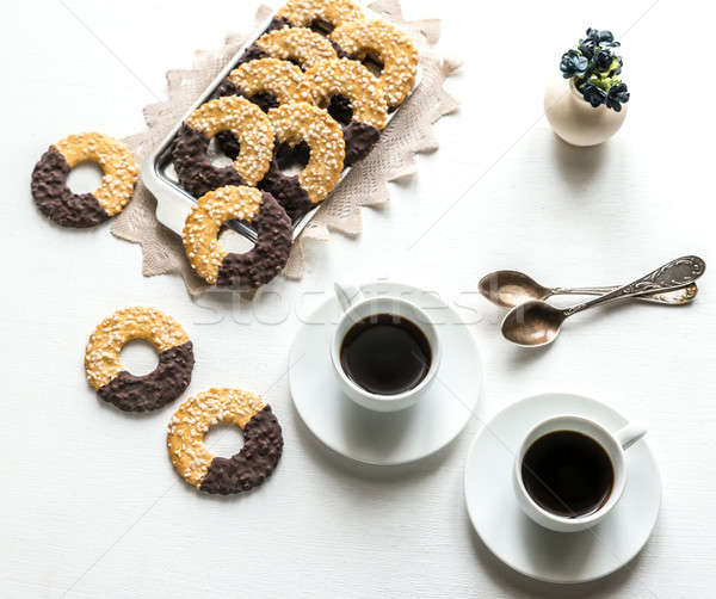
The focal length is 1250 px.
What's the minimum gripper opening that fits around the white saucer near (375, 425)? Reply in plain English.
It's about 11 cm across.
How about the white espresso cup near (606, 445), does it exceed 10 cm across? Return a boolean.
False
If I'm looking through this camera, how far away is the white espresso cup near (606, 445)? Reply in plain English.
I'd estimate 71 cm.
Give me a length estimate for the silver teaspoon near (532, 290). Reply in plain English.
It's 14 cm long.
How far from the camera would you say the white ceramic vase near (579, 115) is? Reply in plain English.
78 cm or so.
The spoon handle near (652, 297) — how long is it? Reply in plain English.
It comes to about 9 cm.
